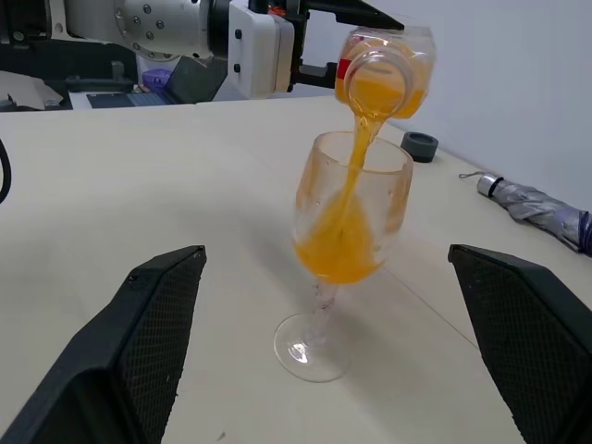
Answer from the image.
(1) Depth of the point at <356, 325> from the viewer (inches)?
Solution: 12.8
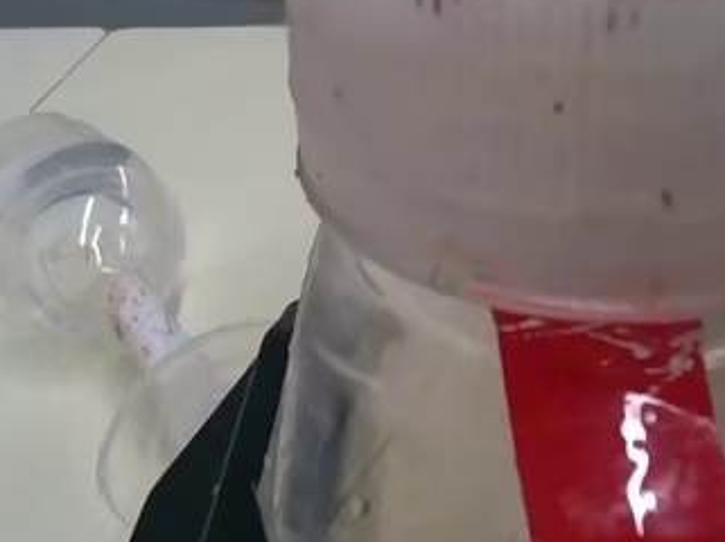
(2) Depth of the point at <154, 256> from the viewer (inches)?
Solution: 12.5
